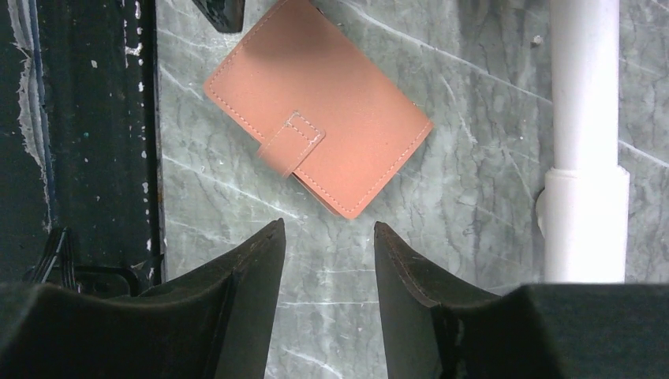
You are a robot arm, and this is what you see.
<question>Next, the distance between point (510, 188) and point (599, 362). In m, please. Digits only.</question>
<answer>0.203</answer>
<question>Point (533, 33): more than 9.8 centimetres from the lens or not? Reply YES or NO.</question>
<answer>YES</answer>
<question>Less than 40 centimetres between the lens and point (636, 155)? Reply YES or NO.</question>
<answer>YES</answer>
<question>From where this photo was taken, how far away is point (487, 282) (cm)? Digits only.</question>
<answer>22.5</answer>
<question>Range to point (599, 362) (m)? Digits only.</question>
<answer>0.029</answer>
